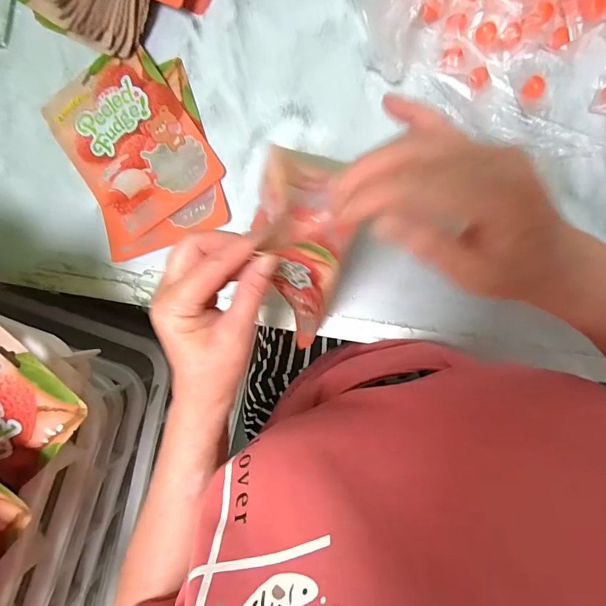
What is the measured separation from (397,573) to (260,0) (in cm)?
56.8

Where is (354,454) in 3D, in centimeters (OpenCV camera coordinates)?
(3.3, 9.7, 24.8)

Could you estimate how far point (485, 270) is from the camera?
0.645 feet

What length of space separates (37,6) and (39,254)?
0.925 feet

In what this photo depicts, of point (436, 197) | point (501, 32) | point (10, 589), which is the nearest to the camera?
point (436, 197)

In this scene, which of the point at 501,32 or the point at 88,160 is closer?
the point at 501,32

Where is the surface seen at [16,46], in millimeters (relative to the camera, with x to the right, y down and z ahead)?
(-378, -338, 509)

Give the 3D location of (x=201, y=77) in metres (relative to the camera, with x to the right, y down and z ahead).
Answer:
(-0.123, -0.275, 0.471)

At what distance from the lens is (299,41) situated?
0.454m

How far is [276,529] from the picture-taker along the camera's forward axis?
0.218 m

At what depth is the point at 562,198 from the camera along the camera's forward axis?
0.402m

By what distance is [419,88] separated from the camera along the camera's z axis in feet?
1.403

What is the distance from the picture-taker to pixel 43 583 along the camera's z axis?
0.400 metres

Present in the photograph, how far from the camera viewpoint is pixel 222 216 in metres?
0.456

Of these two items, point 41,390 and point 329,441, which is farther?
point 41,390

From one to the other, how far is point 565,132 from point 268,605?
1.596 feet

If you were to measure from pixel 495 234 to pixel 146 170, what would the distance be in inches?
16.94

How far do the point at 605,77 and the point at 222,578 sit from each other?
0.553 meters

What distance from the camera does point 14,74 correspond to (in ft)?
1.665

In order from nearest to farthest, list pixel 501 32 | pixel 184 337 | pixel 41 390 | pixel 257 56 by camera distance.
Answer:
1. pixel 184 337
2. pixel 41 390
3. pixel 501 32
4. pixel 257 56

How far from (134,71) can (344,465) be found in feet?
1.645

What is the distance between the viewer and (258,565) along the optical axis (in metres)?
0.206

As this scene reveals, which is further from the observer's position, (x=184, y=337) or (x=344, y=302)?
(x=344, y=302)
